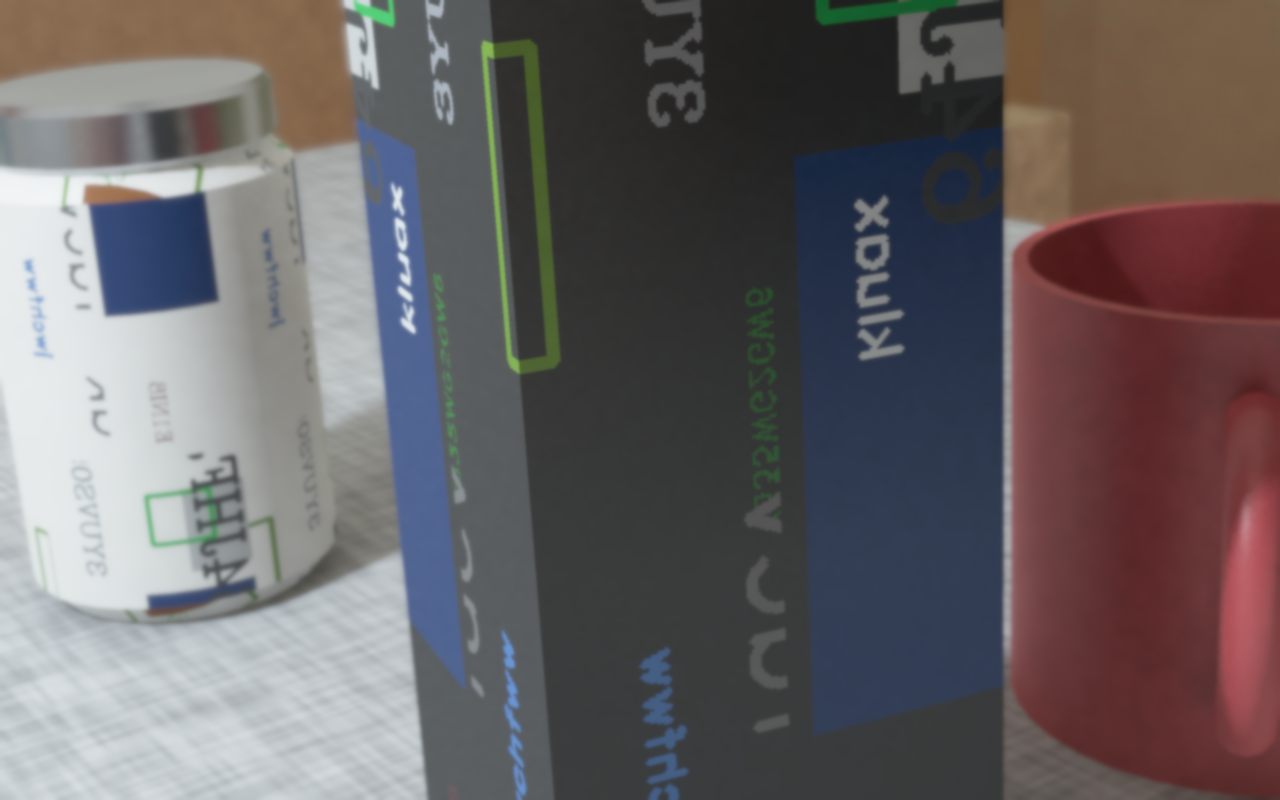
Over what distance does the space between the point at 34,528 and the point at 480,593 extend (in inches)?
8.15

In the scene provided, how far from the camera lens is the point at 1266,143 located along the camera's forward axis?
3100 mm

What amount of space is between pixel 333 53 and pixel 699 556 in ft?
7.192

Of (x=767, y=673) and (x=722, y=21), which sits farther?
(x=767, y=673)

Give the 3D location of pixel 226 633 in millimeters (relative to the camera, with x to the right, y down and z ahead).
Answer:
(-94, 53, 447)

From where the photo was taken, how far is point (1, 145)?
16.70 inches

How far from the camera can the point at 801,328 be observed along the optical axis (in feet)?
0.868

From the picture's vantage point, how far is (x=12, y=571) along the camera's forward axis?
48.9cm

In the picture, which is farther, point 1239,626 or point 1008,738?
point 1008,738

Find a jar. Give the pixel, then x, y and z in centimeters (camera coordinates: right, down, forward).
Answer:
(159,339), at (-10.4, -1.3, 42.9)

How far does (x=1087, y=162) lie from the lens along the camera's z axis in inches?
130.35

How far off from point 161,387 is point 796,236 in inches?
8.40

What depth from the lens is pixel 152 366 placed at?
430mm

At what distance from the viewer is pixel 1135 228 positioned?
0.407m

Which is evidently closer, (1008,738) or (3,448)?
(1008,738)

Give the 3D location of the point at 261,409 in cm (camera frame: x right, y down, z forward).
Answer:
(-8.5, 0.2, 44.6)

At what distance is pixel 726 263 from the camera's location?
0.844 ft

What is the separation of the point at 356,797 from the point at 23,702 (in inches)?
3.58
